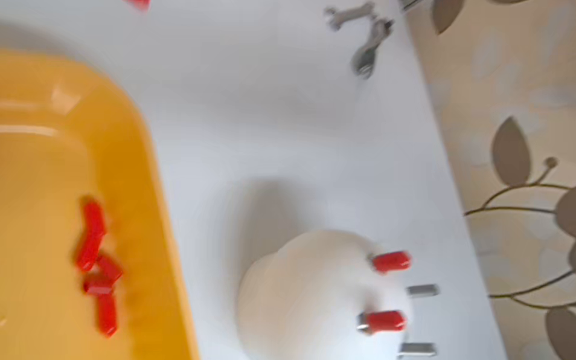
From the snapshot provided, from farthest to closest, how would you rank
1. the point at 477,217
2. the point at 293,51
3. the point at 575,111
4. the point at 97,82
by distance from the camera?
the point at 477,217, the point at 575,111, the point at 293,51, the point at 97,82

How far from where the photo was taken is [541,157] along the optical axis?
71.0 centimetres

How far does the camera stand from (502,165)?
0.747 m

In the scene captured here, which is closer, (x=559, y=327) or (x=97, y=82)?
(x=97, y=82)

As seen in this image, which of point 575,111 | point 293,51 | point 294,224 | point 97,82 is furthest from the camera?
point 575,111

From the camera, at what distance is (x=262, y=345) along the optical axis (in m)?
0.302

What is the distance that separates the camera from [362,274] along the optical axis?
286mm

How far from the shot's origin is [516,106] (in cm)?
73.0

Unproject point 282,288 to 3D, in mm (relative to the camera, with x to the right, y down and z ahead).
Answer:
(-6, 73, 294)

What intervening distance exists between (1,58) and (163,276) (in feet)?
0.460

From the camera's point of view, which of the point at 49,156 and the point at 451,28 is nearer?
the point at 49,156

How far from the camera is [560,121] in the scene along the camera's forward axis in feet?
2.272

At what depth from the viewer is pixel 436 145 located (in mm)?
716

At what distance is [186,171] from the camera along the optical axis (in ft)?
1.087

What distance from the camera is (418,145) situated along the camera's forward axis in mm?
667

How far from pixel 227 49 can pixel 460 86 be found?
1.750 ft

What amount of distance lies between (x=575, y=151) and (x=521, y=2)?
0.242 m

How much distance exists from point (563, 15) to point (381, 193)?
42.0 centimetres

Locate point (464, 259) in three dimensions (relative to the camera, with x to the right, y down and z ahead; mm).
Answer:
(269, 115, 673)

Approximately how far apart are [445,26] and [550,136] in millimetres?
257

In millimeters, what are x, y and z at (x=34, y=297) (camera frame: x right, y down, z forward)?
(-152, 66, 225)

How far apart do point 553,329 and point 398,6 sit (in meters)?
0.567

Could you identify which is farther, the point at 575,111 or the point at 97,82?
the point at 575,111
